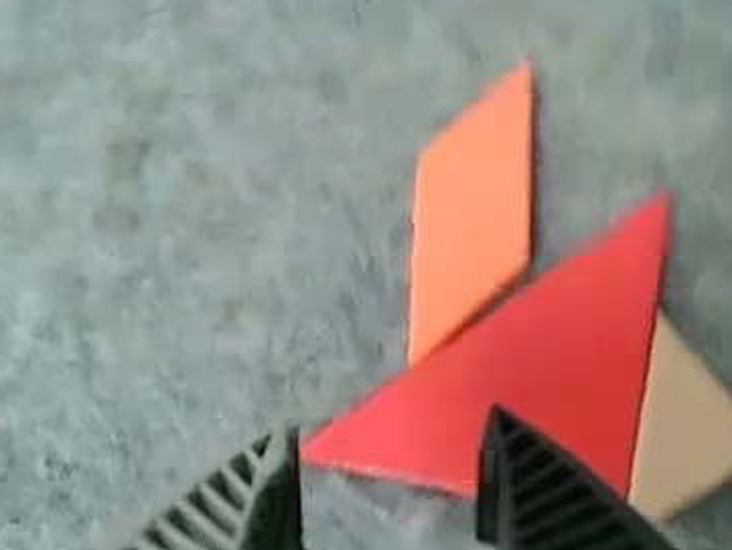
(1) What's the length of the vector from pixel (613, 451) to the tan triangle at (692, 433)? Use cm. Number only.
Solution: 1.5
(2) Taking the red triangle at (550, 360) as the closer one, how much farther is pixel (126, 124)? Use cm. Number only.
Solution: 3.6
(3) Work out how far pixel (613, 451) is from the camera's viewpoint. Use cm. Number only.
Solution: 17.1
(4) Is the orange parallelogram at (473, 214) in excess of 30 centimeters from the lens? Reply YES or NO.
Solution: NO
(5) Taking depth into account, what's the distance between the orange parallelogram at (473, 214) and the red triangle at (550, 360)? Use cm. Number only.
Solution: 3.4
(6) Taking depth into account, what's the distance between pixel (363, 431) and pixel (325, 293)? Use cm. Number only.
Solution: 3.0
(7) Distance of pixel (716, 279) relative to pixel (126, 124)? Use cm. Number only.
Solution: 13.3
